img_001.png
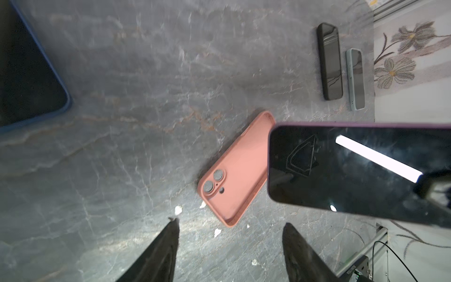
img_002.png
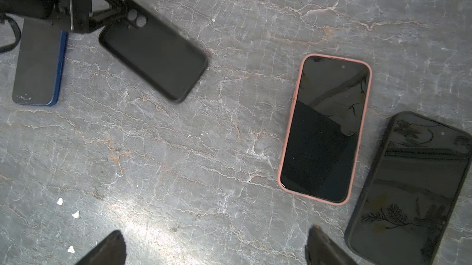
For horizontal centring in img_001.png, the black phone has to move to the left.
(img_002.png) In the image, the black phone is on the left.
